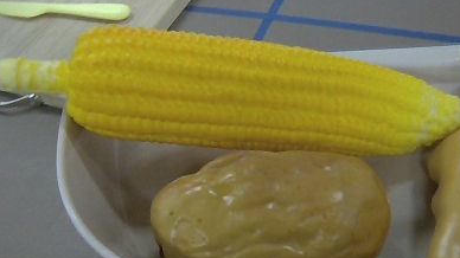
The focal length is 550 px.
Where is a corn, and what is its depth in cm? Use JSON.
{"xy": [243, 91], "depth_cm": 21.1}
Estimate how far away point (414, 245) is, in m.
0.230
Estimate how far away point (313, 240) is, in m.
0.203
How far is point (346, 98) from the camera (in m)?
0.214
